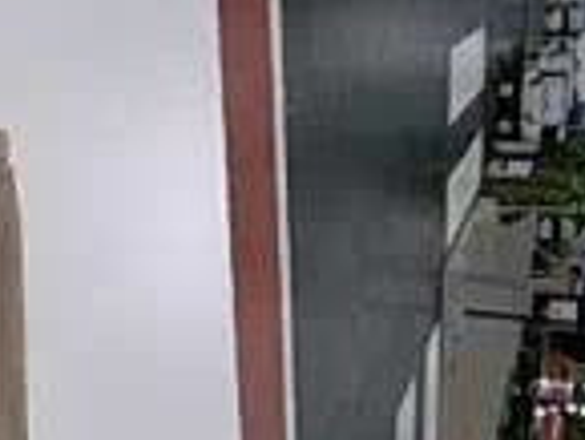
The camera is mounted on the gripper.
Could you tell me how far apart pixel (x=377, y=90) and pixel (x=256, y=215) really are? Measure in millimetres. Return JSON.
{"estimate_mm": 1736}
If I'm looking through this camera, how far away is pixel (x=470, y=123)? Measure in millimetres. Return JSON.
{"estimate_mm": 7473}
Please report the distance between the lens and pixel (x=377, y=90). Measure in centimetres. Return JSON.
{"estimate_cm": 442.1}
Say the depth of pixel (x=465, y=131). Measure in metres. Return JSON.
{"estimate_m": 7.344}
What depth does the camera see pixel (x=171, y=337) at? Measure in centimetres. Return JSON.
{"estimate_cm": 37.6}
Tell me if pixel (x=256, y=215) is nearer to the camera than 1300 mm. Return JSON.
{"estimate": false}
